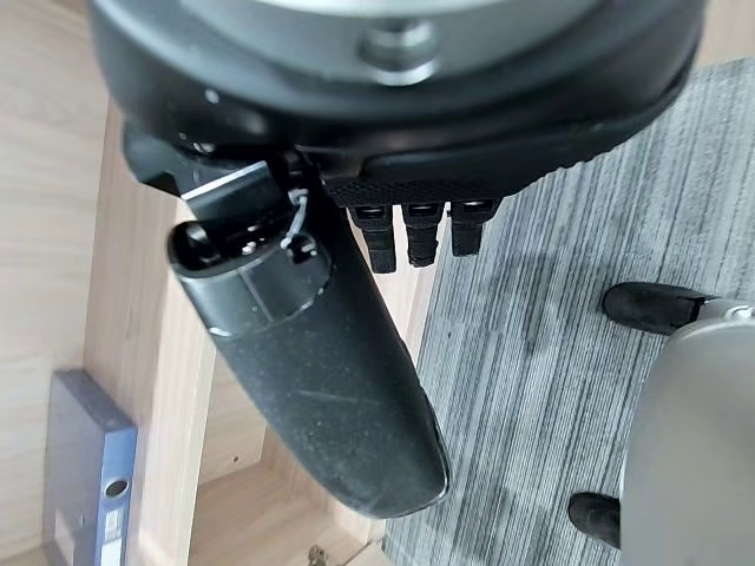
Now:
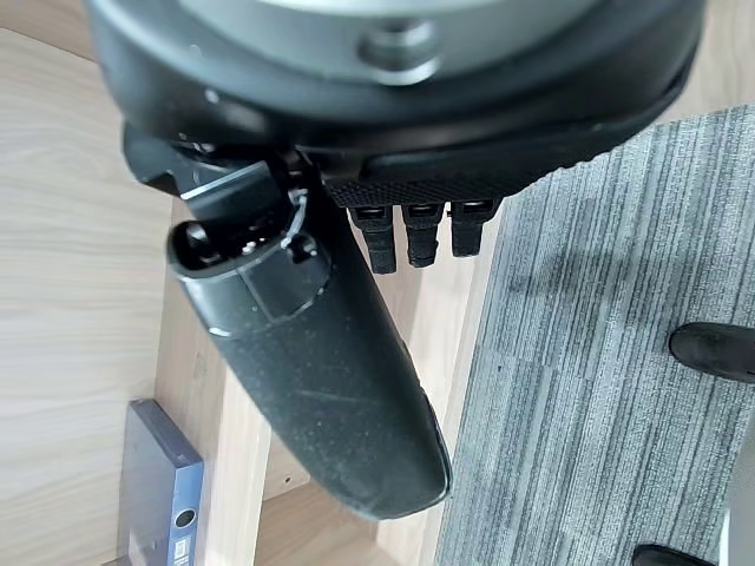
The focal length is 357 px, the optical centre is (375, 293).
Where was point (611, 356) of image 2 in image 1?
[551, 318]
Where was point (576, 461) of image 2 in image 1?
[518, 419]
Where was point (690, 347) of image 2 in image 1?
[621, 304]
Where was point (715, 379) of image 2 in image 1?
[642, 334]
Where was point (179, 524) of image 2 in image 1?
[110, 494]
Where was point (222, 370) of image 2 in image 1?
[157, 328]
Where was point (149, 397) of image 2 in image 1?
[77, 367]
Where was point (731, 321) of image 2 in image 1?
[658, 280]
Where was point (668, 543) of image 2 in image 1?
[600, 489]
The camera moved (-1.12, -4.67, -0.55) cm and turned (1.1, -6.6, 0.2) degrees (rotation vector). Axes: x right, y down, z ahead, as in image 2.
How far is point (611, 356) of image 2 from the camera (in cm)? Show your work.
In image 1: (551, 318)
Lens distortion: small
Without the rotation = (551, 318) rotated by (-1.1, 6.6, -0.2) degrees = (606, 326)
Parallax in y = 326 - 356 = -30 px
Pixels from centre = 326 - 293 = 33 px
Depth = (focal length * move down - pixels from centre * move ahead) / parallax = (357 * (-4.67) - 33 * (-0.55)) / (-30) = (-1667.19 - (-18.15)) / (-30) = -1649.04 / (-30) = 55.0 cm
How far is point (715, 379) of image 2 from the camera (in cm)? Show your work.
In image 1: (642, 334)
Lens distortion: small
Without the rotation = (642, 334) rotated by (-1.1, 6.6, -0.2) degrees = (714, 344)
Parallax in y = 344 - 379 = -35 px
Pixels from centre = 344 - 293 = 51 px
Depth = (focal length * move down - pixels from centre * move ahead) / parallax = (357 * (-4.67) - 51 * (-0.55)) / (-35) = (-1667.19 - (-28.05)) / (-35) = -1639.14 / (-35) = 46.8 cm
